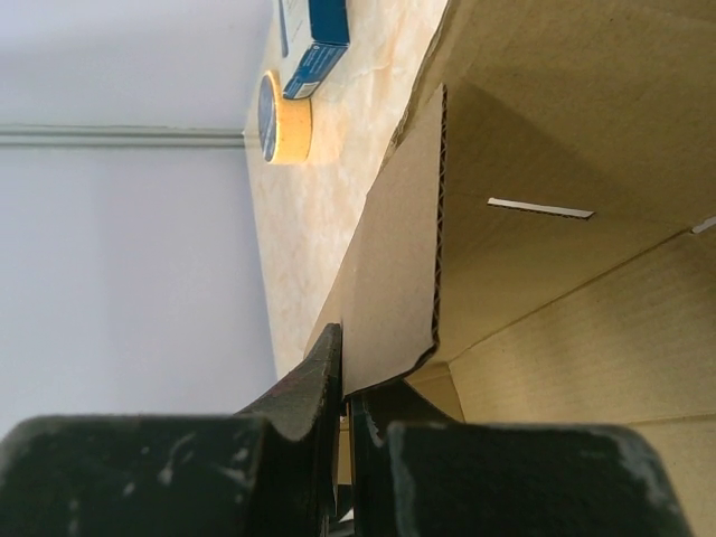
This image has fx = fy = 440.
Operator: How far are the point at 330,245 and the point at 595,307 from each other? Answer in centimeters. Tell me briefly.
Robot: Looks like 32.2 cm.
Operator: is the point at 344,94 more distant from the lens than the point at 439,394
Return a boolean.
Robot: True
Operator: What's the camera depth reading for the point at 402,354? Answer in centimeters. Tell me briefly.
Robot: 7.2 cm or so.
